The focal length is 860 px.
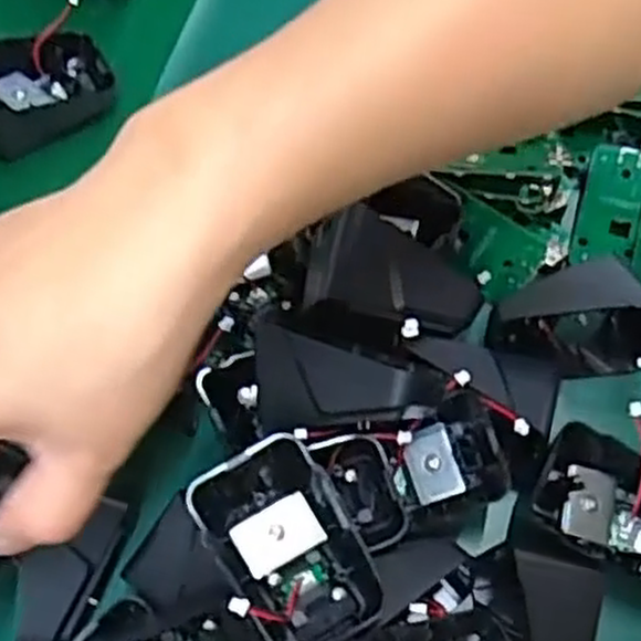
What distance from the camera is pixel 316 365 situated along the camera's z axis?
299 millimetres

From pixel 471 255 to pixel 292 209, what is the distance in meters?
0.178

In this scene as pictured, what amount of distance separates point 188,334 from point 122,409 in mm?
26

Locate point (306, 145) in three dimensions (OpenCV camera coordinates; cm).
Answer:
(-0.3, -4.1, 21.6)

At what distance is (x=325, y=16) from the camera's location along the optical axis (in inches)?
9.19

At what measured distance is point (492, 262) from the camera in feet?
1.246

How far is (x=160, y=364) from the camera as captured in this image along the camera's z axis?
220mm

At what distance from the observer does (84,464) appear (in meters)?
0.227

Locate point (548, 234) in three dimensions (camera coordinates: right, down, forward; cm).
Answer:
(10.1, -3.7, 39.1)

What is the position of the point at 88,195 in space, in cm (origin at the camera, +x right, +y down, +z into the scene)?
(-5.8, -3.0, 22.1)

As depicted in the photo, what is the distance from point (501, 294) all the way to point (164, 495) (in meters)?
0.167

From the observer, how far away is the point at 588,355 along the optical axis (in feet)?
1.214

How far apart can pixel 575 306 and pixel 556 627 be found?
0.122 meters

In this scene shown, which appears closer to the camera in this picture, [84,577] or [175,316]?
[175,316]

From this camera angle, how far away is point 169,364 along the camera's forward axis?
22.1 centimetres

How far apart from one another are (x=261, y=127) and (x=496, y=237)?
191mm

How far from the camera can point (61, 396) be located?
8.42 inches

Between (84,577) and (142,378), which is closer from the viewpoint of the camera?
(142,378)

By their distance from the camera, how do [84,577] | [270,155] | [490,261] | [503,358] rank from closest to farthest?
[270,155]
[84,577]
[503,358]
[490,261]

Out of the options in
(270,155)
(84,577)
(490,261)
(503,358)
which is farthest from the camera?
(490,261)

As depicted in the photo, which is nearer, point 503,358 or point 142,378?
point 142,378

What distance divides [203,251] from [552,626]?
7.05 inches

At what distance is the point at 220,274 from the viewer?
0.718ft
